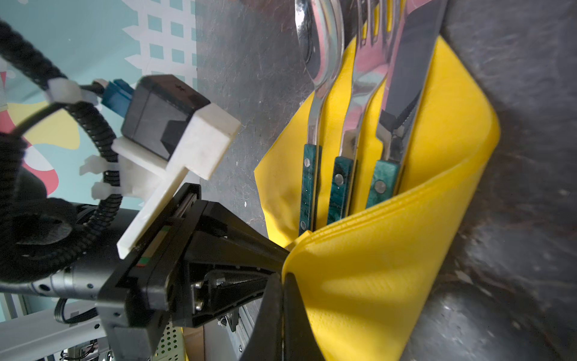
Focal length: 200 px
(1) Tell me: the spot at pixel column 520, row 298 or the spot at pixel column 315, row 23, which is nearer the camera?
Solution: the spot at pixel column 520, row 298
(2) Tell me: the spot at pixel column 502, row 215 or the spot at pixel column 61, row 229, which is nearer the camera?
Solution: the spot at pixel column 502, row 215
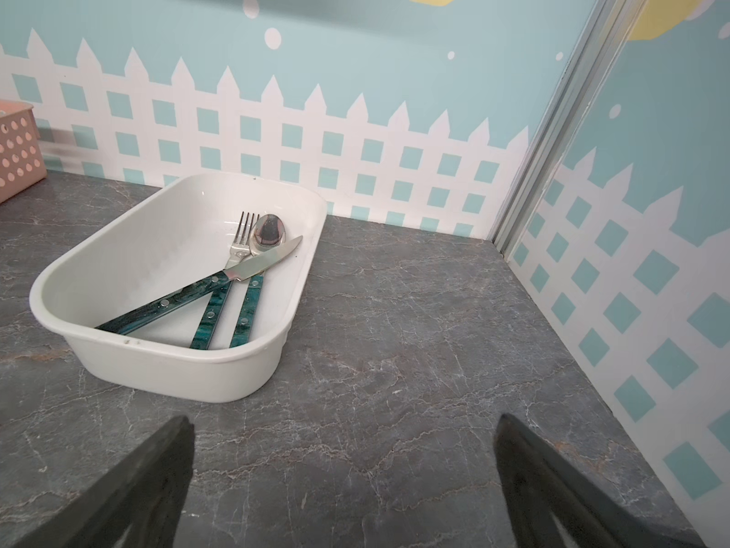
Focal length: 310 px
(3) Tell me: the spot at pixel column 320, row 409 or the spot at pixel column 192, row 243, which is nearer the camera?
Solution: the spot at pixel column 320, row 409
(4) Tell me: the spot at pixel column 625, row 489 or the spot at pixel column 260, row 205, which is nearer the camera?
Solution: the spot at pixel column 625, row 489
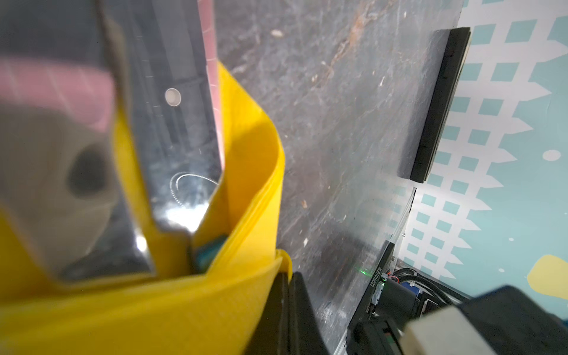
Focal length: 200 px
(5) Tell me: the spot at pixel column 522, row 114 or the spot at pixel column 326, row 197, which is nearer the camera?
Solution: the spot at pixel column 326, row 197
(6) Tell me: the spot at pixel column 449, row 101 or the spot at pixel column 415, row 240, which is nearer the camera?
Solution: the spot at pixel column 449, row 101
